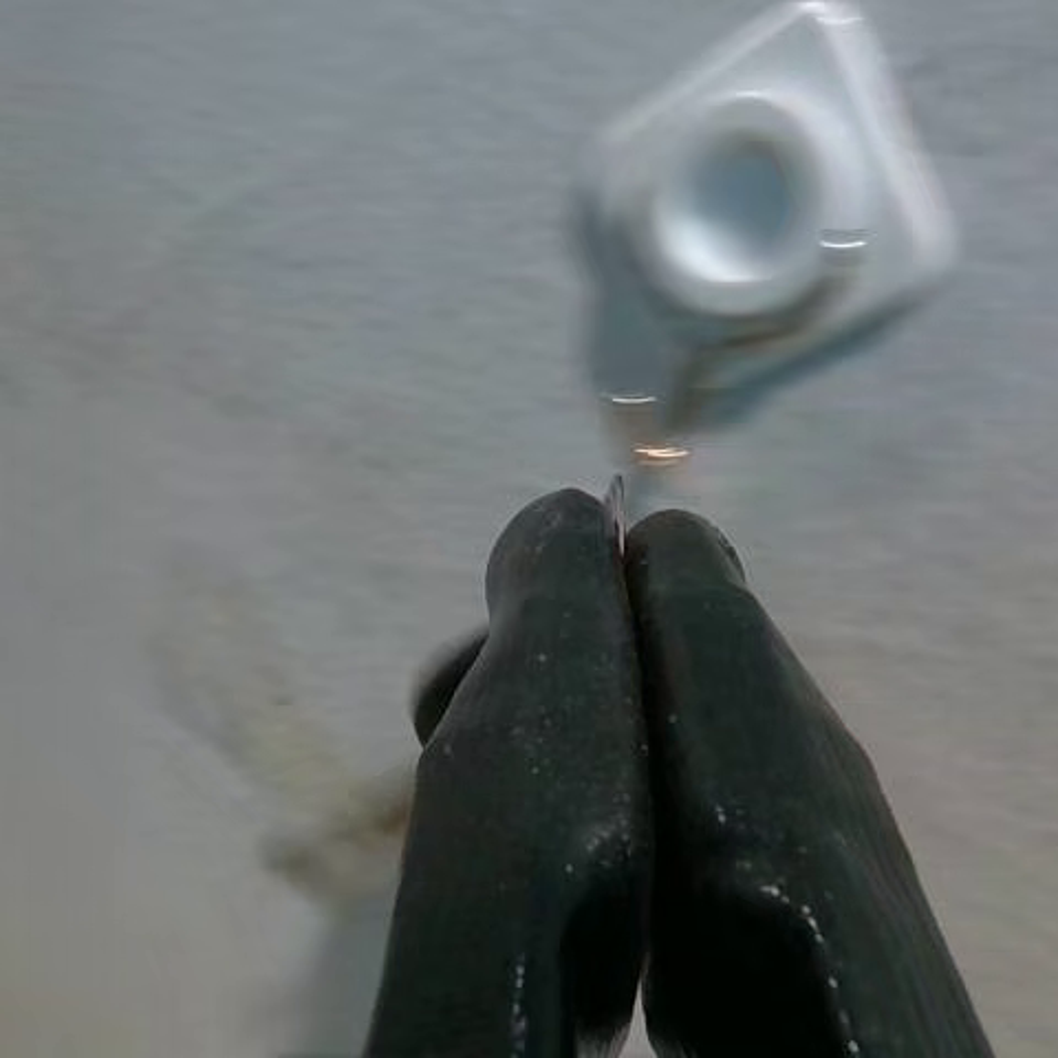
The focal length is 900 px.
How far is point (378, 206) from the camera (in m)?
0.162
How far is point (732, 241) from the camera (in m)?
0.125
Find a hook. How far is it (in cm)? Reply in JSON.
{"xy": [770, 188], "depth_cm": 12.0}
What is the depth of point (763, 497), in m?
0.140
